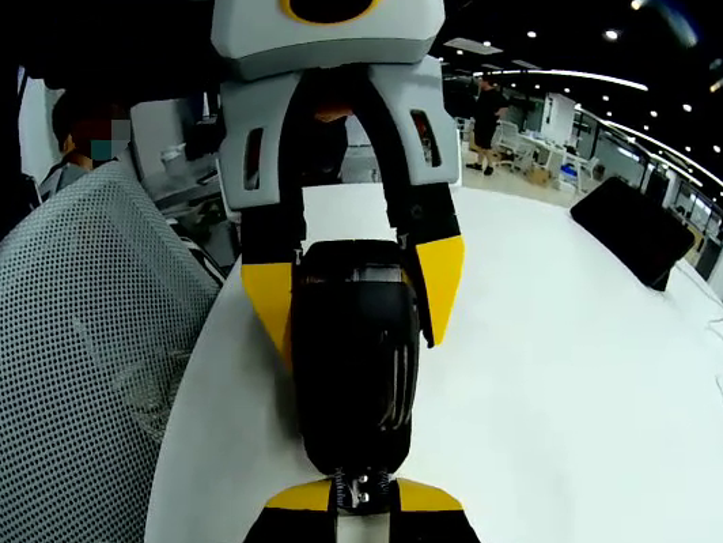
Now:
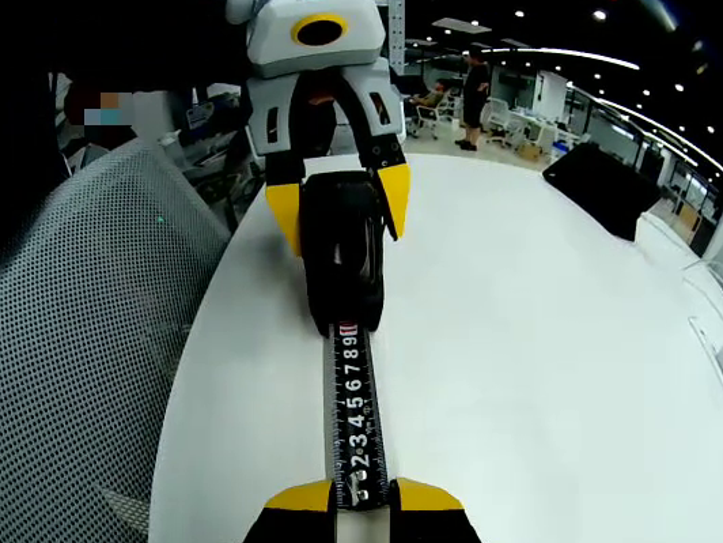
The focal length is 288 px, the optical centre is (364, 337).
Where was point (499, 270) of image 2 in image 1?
[537, 349]
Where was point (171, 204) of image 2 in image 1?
[146, 245]
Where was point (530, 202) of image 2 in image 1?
[558, 243]
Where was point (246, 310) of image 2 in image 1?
[226, 403]
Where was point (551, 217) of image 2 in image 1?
[583, 266]
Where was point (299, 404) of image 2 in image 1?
out of view
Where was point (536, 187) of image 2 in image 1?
[562, 226]
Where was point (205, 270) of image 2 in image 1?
[185, 327]
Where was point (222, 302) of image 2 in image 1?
[198, 385]
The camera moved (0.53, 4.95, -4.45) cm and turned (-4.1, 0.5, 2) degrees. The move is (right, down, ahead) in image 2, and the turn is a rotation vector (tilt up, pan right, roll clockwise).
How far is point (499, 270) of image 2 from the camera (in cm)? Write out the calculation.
Match in image 1: (537, 349)
Lens distortion: too large to triangulate
Depth ~ 22.4 cm
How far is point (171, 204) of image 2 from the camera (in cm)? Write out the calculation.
Match in image 1: (146, 245)
Lens distortion: too large to triangulate
Depth ~ 21.7 cm
